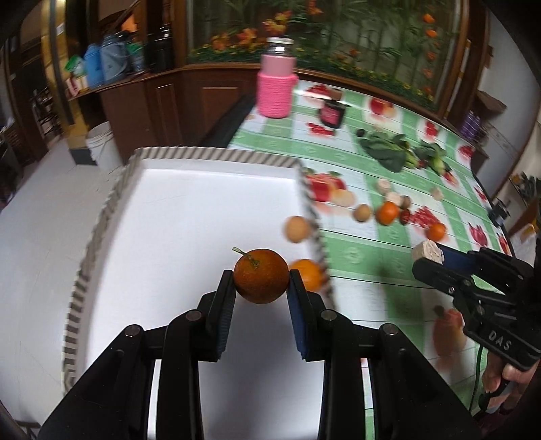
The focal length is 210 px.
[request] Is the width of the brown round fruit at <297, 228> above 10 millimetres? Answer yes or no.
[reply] Yes
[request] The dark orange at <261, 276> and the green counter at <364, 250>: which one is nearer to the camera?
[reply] I'd say the dark orange.
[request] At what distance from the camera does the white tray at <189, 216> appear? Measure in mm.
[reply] It's about 224 millimetres away.
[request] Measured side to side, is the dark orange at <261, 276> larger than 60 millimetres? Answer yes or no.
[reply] No
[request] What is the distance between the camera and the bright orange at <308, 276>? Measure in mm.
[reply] The depth is 173 millimetres.
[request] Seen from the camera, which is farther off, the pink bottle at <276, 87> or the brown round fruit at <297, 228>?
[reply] The pink bottle is deeper.
